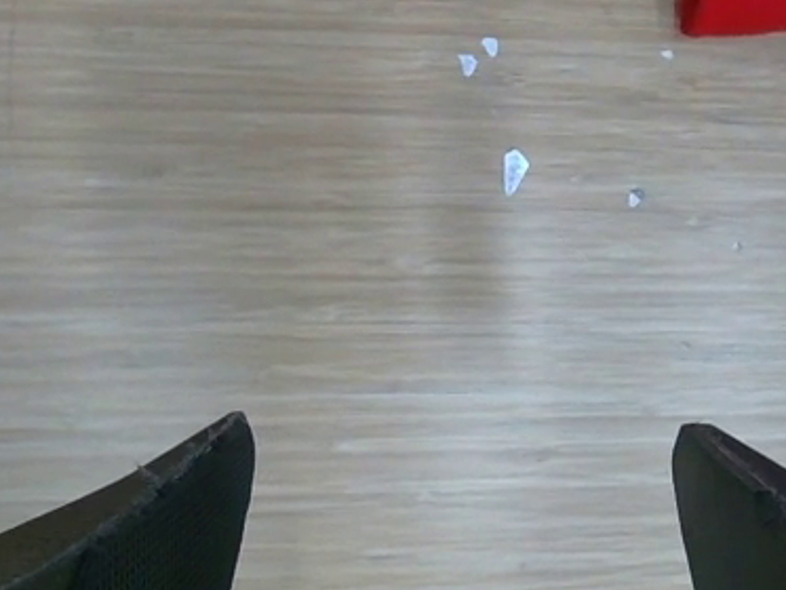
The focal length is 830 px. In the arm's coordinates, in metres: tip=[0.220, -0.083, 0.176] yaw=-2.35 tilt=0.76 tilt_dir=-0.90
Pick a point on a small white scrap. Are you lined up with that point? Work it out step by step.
Small white scrap: at (517, 165)
Going straight down, the gripper lands at: (426, 332)
Gap right in the picture ≈ 0.034 m
Gap up in the picture ≈ 0.061 m
Picture right, in the arm's axes = (cos(yaw), sin(yaw)) = (cos(-2.35), sin(-2.35)) = (-0.703, -0.711)
Picture up, in the arm's axes = (-sin(yaw), cos(yaw)) = (0.711, -0.703)
Move = gap right × picture right + gap up × picture up = 0.034 × (-0.703, -0.711) + 0.061 × (0.711, -0.703) = (0.019, -0.067) m
Goal = tip + move = (0.220, -0.083) + (0.019, -0.067) = (0.239, -0.150) m
Distance to move = √(0.019² + (-0.067)²) = 0.070 m
Lined up (within 0.02 m)? 0.070 ≥ 0.02, so no
